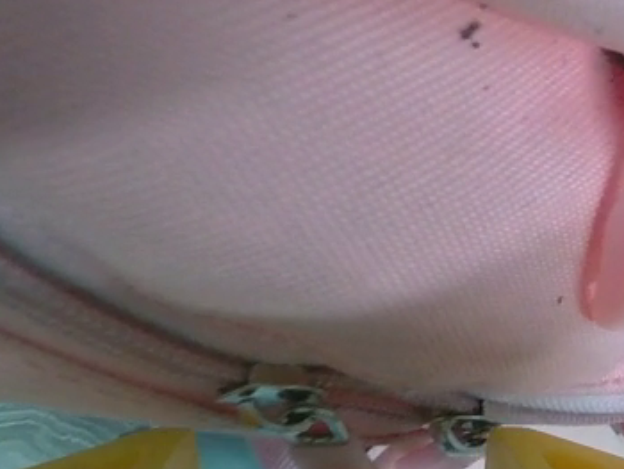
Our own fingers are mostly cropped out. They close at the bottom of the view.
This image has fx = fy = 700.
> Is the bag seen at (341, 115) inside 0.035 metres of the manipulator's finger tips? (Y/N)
N
